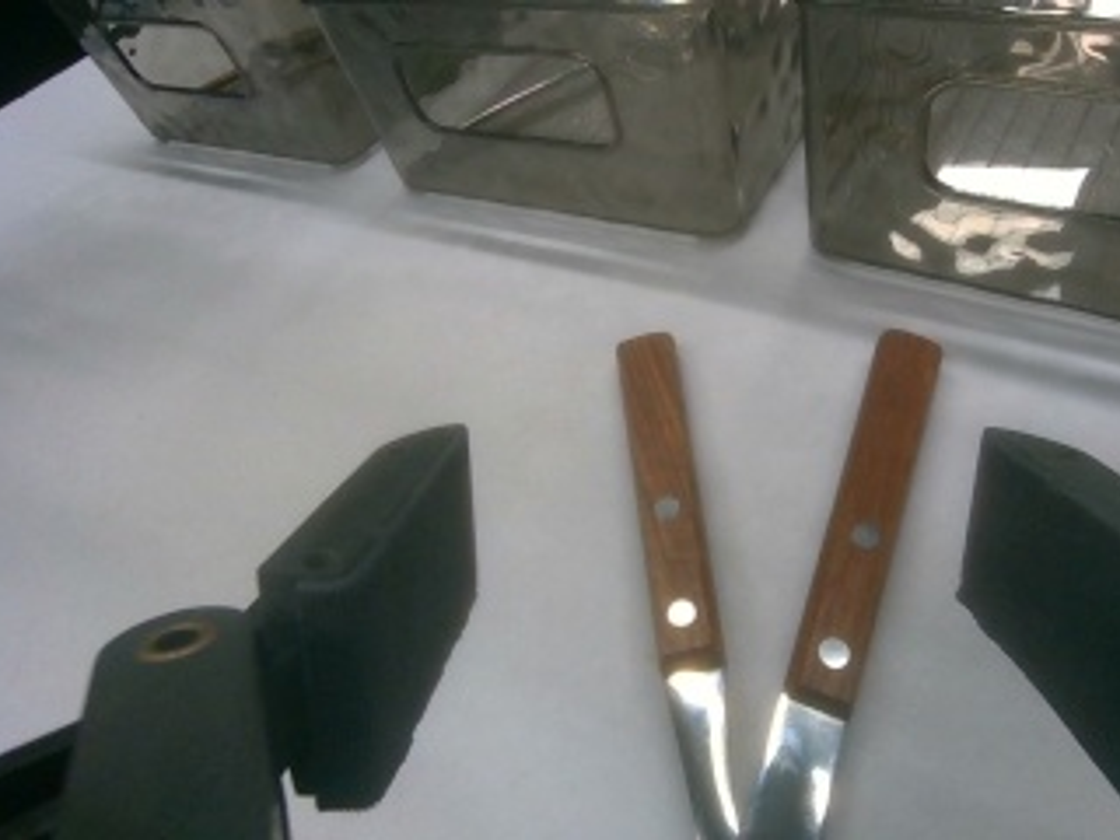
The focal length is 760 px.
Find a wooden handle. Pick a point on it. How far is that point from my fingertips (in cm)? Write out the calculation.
Where the fingertips would meet: pixel (710, 464), depth ≈ 11.2 cm
Wooden handle: pixel (834, 642), depth ≈ 14.8 cm
Ahead = object depth - fingertip depth = 14.8 - 11.2 = 3.6 cm
Right of the fingertips ≈ 2.7 cm
Down from the fingertips ≈ 3.7 cm
Total distance = sqrt(ahead^2 + right^2 + down^2) = sqrt(3.6^2 + 2.7^2 + 3.7^2) = 5.8 cm
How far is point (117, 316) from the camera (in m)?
0.293
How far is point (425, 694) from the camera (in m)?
0.081
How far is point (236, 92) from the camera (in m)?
0.321
